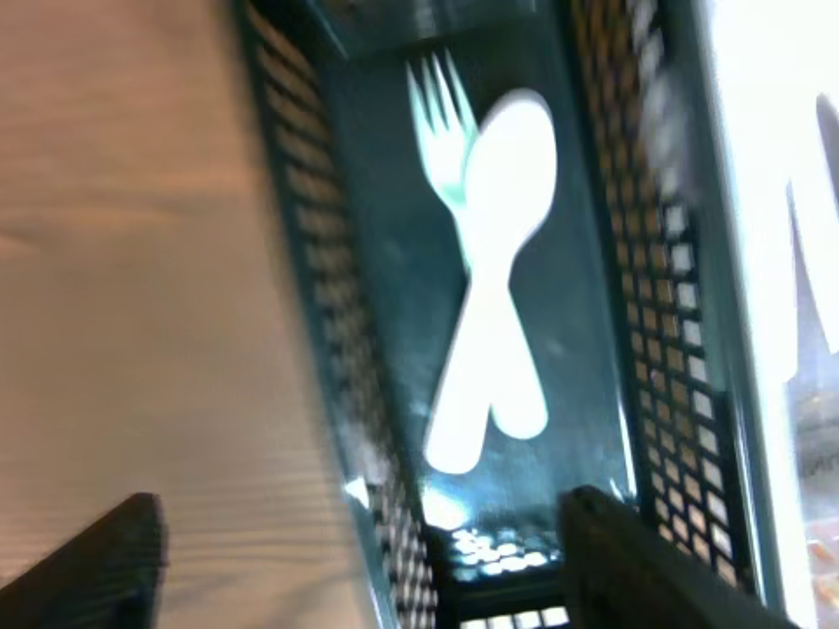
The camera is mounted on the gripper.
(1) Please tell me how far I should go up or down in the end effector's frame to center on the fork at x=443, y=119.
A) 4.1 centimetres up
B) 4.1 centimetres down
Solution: A
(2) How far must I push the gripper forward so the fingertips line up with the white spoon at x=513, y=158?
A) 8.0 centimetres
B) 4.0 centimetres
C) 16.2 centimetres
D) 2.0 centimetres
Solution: C
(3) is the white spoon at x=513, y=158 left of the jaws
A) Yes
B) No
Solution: B
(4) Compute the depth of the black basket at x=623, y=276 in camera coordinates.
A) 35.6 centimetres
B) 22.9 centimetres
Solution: B
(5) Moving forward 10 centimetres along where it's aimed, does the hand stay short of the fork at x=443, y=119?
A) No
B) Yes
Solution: B
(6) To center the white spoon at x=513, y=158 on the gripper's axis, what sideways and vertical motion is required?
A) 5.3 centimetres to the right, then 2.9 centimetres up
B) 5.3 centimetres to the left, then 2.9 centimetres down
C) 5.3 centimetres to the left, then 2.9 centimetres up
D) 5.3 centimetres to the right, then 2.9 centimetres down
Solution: A
